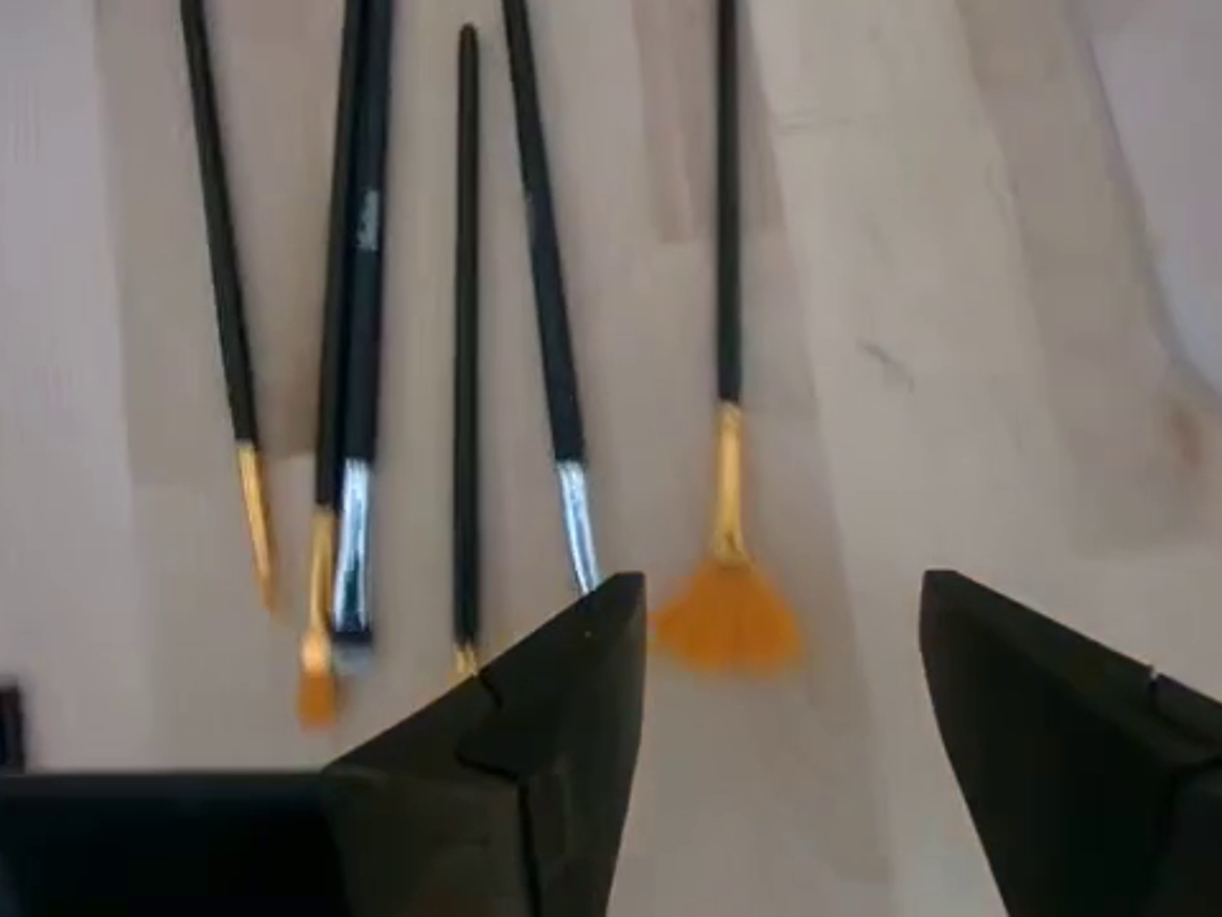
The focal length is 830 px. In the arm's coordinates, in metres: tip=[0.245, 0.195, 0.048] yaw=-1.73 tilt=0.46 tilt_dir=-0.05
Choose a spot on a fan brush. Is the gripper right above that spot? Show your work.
Fan brush: pixel (724, 607)
Spot straight below the gripper: (769, 585)
Offset right in the picture ≈ -0.009 m
Offset up in the picture ≈ -0.005 m
Picture right, in the arm's axes = (cos(yaw), sin(yaw)) = (cos(-1.73), sin(-1.73)) = (-0.159, -0.987)
Picture up, in the arm's axes = (-sin(yaw), cos(yaw)) = (0.987, -0.159)
Move = offset right × picture right + offset up × picture up = -0.009 × (-0.159, -0.987) + (-0.005) × (0.987, -0.159) = (-0.004, 0.010) m
Target = tip + move = (0.245, 0.195) + (-0.004, 0.010) = (0.241, 0.205) m
Length of the move = √((-0.004)² + 0.010²) = 0.011 m
Lined up (within 0.02 m)? 0.011 < 0.02, so yes
